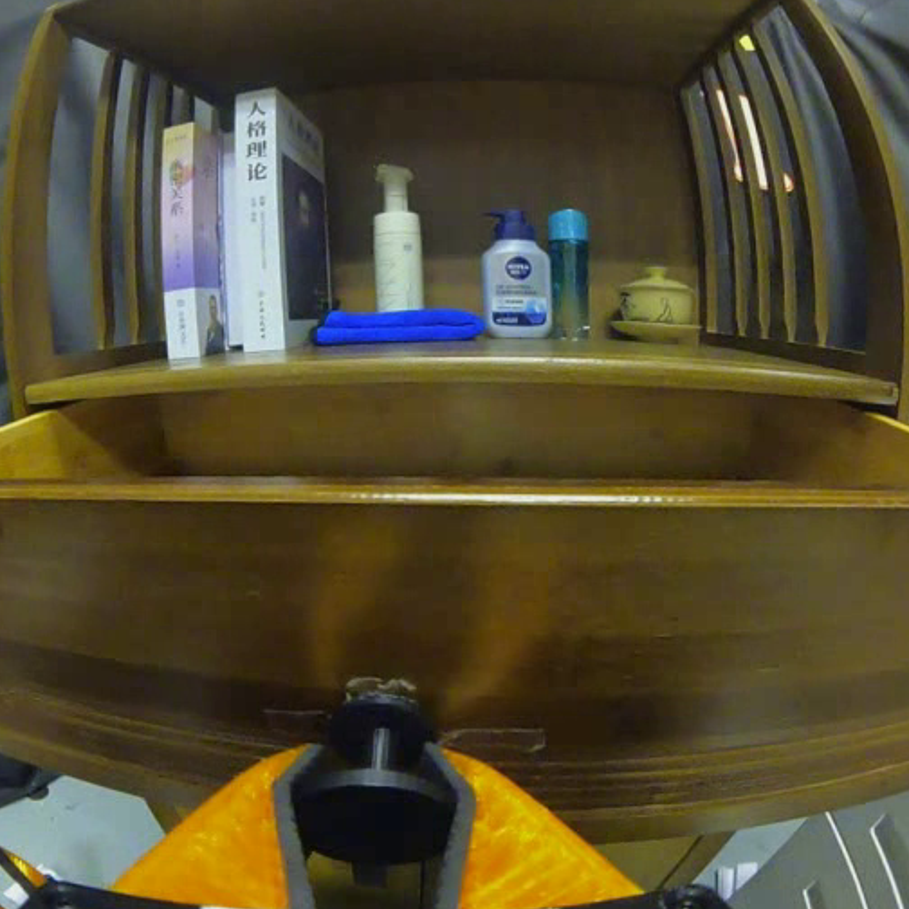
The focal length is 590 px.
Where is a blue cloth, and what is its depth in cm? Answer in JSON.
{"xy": [403, 325], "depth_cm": 44.9}
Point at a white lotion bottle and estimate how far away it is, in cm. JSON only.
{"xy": [395, 222], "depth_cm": 46.7}
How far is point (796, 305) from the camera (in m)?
0.343
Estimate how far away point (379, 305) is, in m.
0.507
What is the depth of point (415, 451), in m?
0.398
